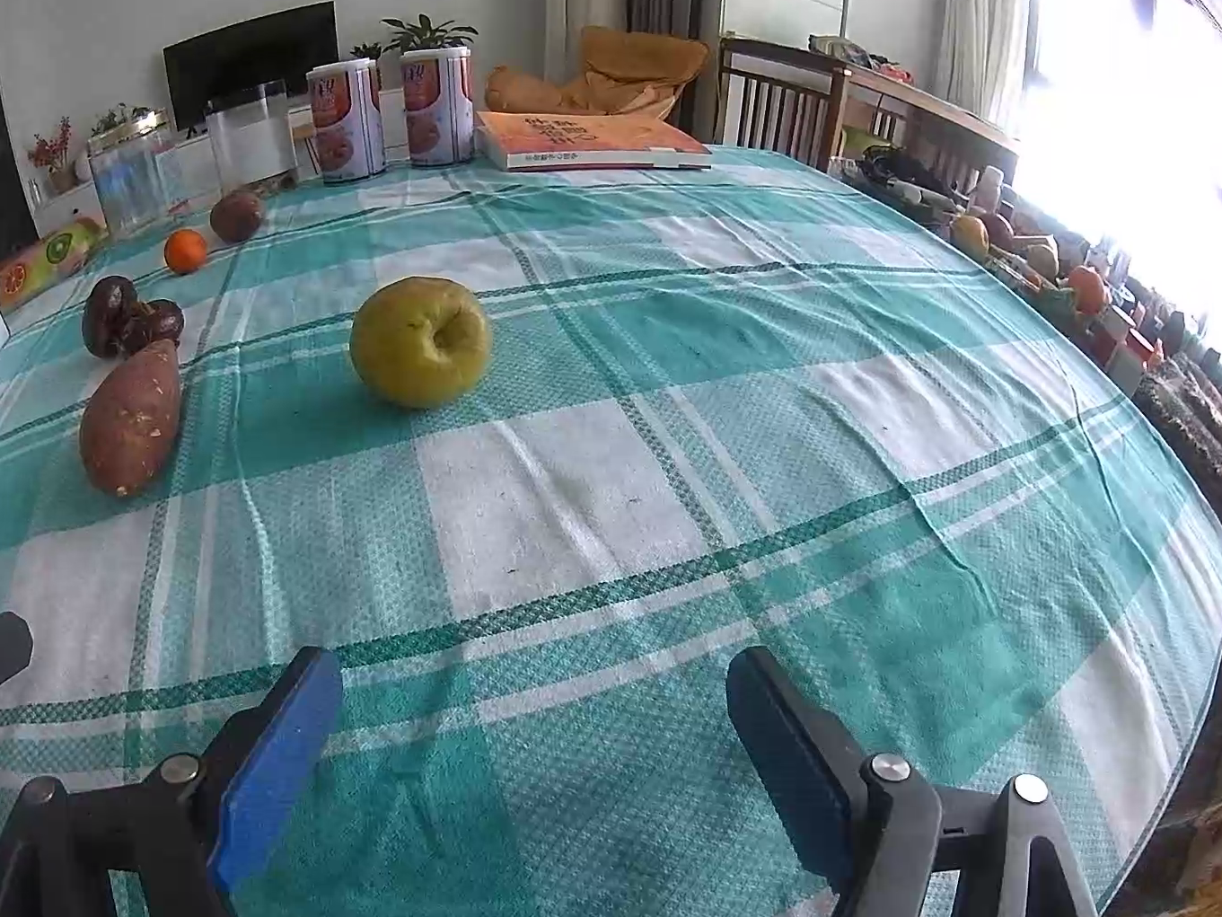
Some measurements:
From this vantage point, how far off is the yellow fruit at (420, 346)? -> 17.2 centimeters
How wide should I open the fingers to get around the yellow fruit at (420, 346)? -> 4.8 centimeters
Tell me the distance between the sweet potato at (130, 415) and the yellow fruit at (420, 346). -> 11.0 centimeters
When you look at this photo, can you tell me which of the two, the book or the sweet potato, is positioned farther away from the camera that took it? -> the book
